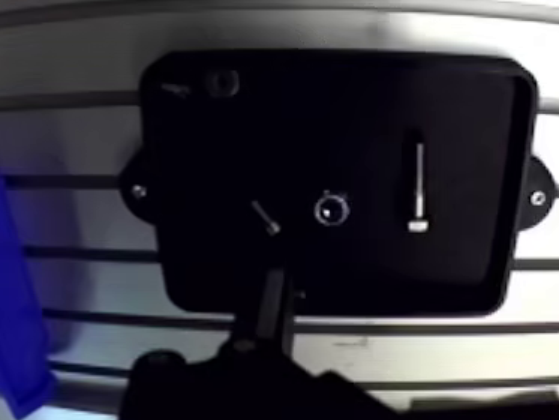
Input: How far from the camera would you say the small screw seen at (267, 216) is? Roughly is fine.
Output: 31 cm
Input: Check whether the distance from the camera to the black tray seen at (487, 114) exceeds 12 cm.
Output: yes
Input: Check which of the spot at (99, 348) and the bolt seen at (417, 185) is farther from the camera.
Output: the spot at (99, 348)
